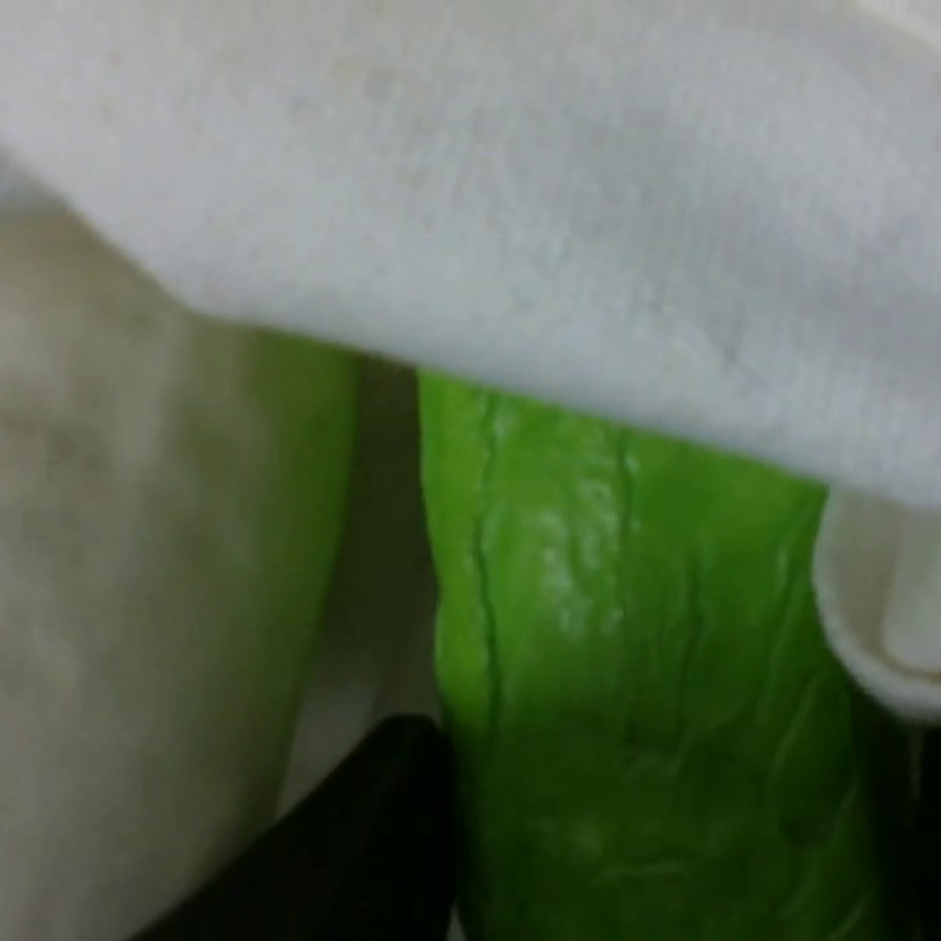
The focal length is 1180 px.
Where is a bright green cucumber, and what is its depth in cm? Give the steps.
Position in the image: (648, 701)
Endpoints: (438, 673), (824, 647)
Size in pixels = √((824 − 438)² + (673 − 647)²) = 387 px
Actual size ≈ 3.2 cm
Depth = focal length × actual size / size in pixels = 1180 × 3.2 / 387 = 9.8 cm
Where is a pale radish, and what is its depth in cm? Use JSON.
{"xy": [67, 446], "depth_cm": 9.1}
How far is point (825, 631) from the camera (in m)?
0.096
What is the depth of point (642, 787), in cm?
9.6
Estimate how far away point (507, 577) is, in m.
0.096
